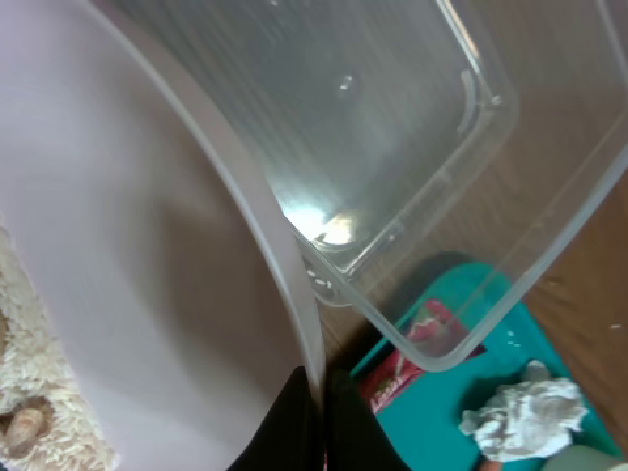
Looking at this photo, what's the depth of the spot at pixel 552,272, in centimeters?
That's 34.7 centimeters.

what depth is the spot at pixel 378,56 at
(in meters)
About 0.252 meters from the camera.

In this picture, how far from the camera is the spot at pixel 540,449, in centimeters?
It's roughly 33.0 centimeters from the lens.

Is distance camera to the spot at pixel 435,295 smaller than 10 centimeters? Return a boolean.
False

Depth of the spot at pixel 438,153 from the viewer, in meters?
The camera is 0.281 meters from the spot at pixel 438,153.

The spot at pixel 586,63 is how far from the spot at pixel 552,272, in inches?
About 6.5 inches apart.

